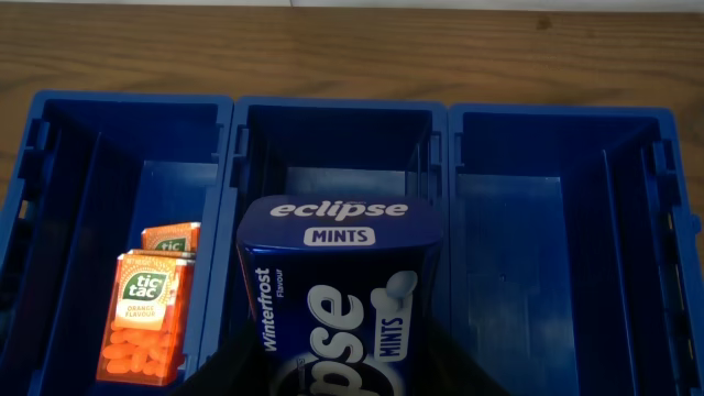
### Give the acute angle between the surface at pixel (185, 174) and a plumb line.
89°.

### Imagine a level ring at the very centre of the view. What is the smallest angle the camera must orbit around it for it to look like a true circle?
14°.

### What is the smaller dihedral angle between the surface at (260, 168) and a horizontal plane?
89°.

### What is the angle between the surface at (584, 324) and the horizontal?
89°.

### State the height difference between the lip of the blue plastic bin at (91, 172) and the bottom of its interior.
3.0 inches.

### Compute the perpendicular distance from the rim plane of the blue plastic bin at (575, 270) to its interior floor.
3.1 inches.

